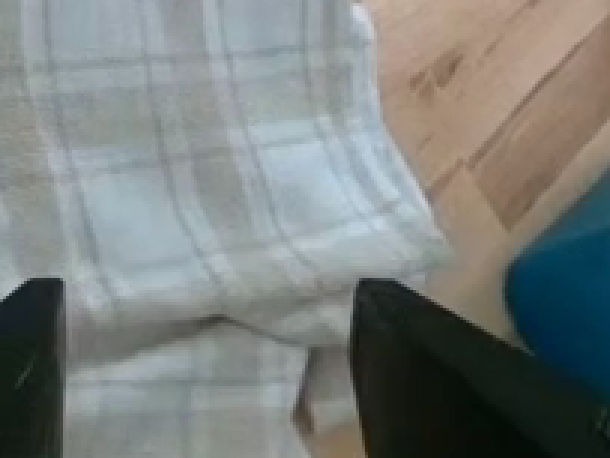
From the camera, how far is the spot at pixel (x=261, y=234)?
About 14.2 inches.
How far from the camera would you say the spot at pixel (x=61, y=234) is?
About 12.1 inches.
What's the spatial distance between the spot at pixel (x=61, y=234) and the spot at pixel (x=599, y=19)?
About 16.4 inches.
